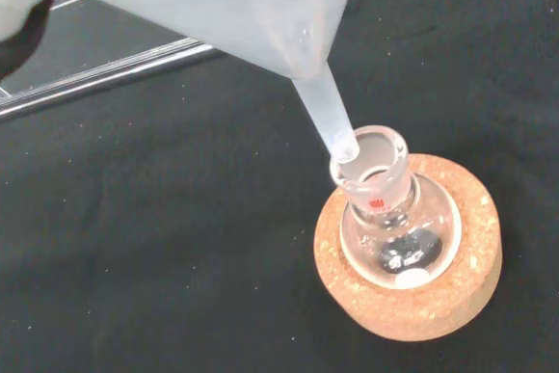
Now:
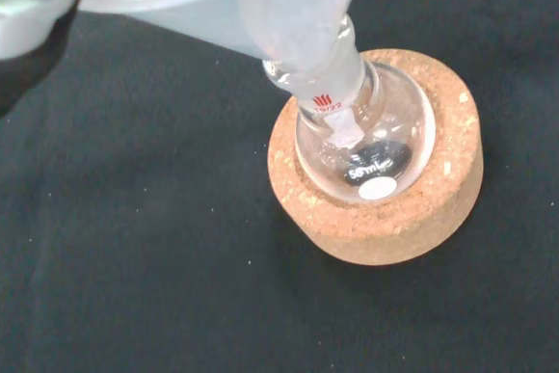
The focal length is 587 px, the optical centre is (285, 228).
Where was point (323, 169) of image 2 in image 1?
[364, 258]
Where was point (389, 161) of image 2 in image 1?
[422, 256]
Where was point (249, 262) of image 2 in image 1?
[292, 338]
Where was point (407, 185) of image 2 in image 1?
[437, 275]
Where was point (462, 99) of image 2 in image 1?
[483, 202]
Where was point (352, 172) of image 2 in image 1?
[391, 262]
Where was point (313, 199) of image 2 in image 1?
[356, 285]
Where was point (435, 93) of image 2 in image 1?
[459, 196]
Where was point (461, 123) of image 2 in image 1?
[483, 223]
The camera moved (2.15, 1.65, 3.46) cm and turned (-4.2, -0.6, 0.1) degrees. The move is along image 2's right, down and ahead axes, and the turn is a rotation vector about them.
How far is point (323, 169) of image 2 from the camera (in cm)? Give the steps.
Same point in image 1: (364, 258)
Lens distortion: small
Without the rotation = (364, 258) rotated by (4.2, 0.6, -0.1) degrees = (370, 215)
Parallax in x = 370 - 323 = 47 px
Pixels from centre = 370 - 285 = 85 px
Depth = (focal length * move right - pixels from centre * move ahead) / parallax = (587 * 2.15 - 85 * 3.46) / 47 = (1262.05 - 294.1) / 47 = 967.95 / 47 = 20.6 cm
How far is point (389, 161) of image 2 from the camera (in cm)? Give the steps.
Same point in image 1: (422, 256)
Lens distortion: small
Without the rotation = (422, 256) rotated by (4.2, 0.6, -0.1) degrees = (428, 213)
Parallax in y = 213 - 161 = 52 px
Pixels from centre = 213 - 228 = -15 px
Depth = (focal length * move down - pixels from centre * move ahead) / parallax = (587 * 1.65 - (-15) * 3.46) / 52 = (968.55 - (-51.9)) / 52 = 1020.45 / 52 = 19.6 cm
